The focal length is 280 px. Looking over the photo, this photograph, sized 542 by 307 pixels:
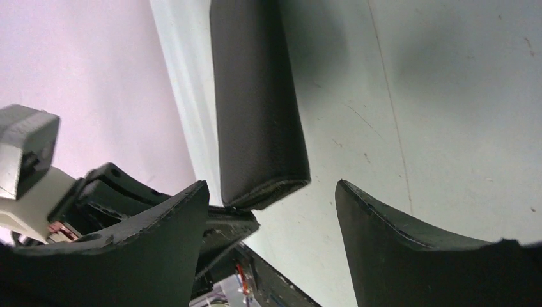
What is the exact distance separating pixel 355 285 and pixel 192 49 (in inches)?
19.14

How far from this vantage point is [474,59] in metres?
0.123

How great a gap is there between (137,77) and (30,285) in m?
0.824

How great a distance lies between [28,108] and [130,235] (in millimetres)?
145

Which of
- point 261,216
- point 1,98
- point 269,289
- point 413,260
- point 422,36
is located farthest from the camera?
point 1,98

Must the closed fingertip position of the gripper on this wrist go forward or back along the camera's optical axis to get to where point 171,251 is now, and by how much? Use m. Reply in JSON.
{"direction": "back", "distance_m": 0.055}

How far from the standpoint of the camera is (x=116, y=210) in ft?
0.554

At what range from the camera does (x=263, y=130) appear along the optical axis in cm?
17.3

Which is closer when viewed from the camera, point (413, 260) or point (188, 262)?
point (413, 260)

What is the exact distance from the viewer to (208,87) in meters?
0.472

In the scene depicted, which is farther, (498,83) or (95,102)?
(95,102)

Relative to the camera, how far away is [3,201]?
0.487ft

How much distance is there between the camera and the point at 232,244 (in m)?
0.220

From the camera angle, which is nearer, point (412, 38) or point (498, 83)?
point (498, 83)

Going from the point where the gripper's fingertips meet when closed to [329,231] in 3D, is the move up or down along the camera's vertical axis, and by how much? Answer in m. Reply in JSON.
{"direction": "down", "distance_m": 0.056}

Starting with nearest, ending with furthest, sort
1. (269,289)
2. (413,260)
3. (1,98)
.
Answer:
1. (413,260)
2. (269,289)
3. (1,98)

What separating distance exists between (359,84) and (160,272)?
16.0 cm

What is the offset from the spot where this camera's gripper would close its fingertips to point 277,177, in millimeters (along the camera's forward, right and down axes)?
(11, 3, -4)

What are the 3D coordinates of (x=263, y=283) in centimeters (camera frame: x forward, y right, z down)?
(48.2, -1.8, 22.6)

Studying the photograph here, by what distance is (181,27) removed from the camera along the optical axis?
1.705 feet

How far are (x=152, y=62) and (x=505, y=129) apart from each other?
0.831 m

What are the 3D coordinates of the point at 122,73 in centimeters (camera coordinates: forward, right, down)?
(74.0, -40.9, -21.9)

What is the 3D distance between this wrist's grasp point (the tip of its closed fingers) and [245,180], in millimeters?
40

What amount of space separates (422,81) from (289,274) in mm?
310

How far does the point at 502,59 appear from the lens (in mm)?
115

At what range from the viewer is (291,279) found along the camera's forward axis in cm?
37.4

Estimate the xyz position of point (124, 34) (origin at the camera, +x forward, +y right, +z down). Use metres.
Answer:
(0.740, -0.405, -0.326)
